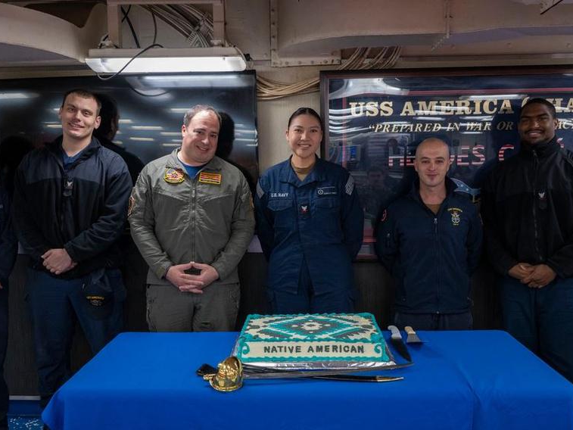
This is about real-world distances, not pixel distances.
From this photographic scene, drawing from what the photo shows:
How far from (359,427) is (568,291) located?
1921 mm

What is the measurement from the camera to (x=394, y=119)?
9.97ft

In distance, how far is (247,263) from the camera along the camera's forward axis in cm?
313

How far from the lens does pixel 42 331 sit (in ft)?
8.88

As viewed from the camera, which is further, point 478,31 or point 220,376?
point 478,31

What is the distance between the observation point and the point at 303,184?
2690 millimetres

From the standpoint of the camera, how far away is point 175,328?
2.57 meters

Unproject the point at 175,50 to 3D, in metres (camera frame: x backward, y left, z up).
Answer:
(-2.40, 0.58, 0.85)

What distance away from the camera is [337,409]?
1411 millimetres

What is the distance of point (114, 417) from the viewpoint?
4.61 feet

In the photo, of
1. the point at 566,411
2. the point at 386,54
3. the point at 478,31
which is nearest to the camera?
the point at 566,411

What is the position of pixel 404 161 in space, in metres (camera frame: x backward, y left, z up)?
(-3.07, -0.77, 0.35)

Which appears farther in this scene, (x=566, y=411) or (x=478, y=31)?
(x=478, y=31)

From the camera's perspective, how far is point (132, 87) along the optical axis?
3008 millimetres

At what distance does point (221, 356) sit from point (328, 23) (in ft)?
6.02

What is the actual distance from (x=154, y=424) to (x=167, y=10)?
8.39ft

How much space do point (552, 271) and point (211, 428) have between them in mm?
2170

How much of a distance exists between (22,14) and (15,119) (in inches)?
31.8

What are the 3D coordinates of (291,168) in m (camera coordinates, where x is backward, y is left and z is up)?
(-2.76, -0.03, 0.27)

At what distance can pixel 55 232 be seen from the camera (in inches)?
105

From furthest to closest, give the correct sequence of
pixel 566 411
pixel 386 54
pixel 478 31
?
pixel 386 54
pixel 478 31
pixel 566 411

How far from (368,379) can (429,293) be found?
1281mm

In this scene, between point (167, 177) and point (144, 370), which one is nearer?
point (144, 370)
